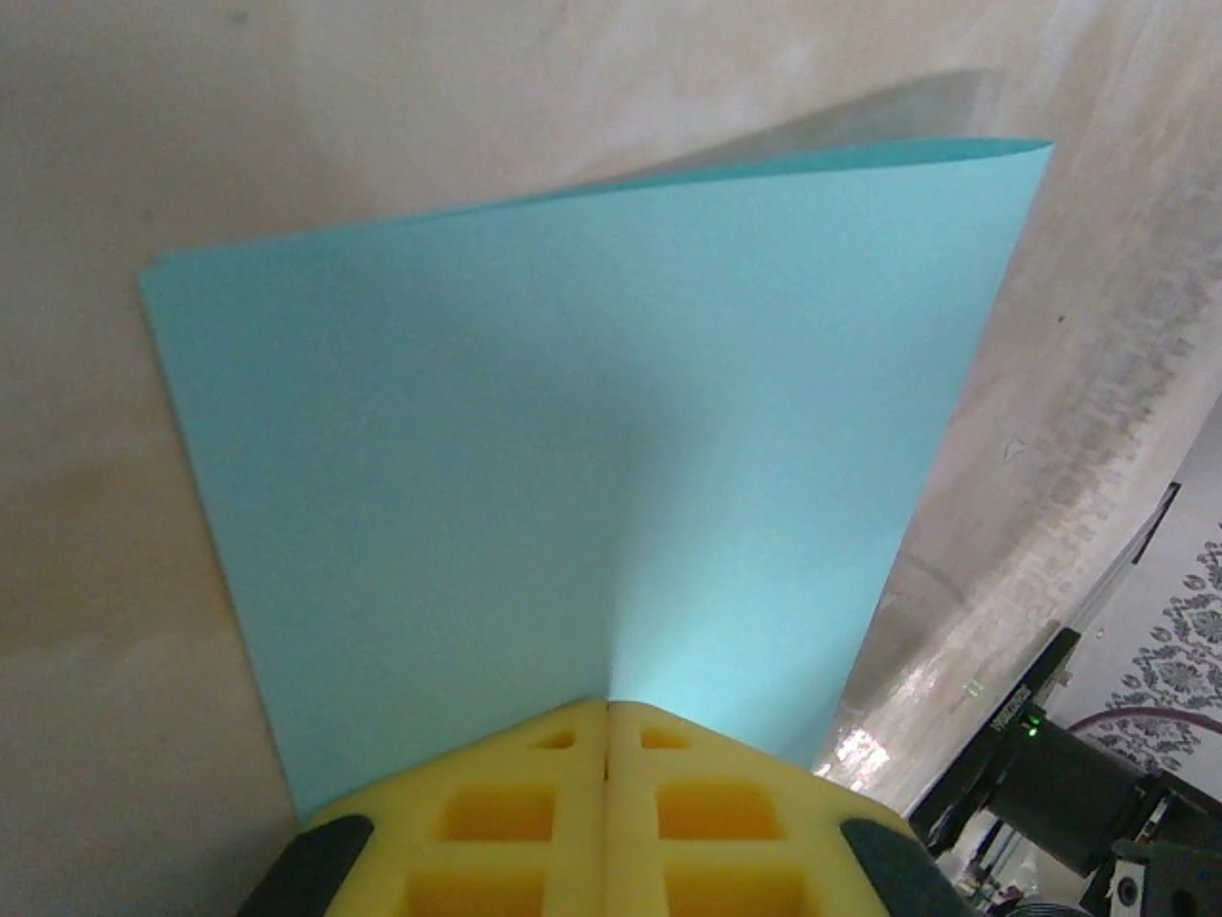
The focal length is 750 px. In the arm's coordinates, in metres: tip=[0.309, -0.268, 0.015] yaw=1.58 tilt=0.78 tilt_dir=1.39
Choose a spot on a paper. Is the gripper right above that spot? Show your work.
Paper: pixel (541, 453)
Where the gripper would land: (592, 728)
Gap right in the image ≈ -0.008 m
Gap up in the image ≈ 0.046 m
Image right, in the arm's axes = (cos(yaw), sin(yaw)) = (cos(1.58), sin(1.58)) = (-0.009, 1.000)
Image up, in the arm's axes = (-sin(yaw), cos(yaw)) = (-1.000, -0.009)
Move = gap right × image right + gap up × image up = -0.008 × (-0.009, 1.000) + 0.046 × (-1.000, -0.009) = (-0.046, -0.008) m
New position = tip + move = (0.309, -0.268) + (-0.046, -0.008) = (0.263, -0.276) m
Length of the move = √((-0.046)² + (-0.008)²) = 0.047 m
Lined up (within 0.02 m)? 0.047 ≥ 0.02, so no
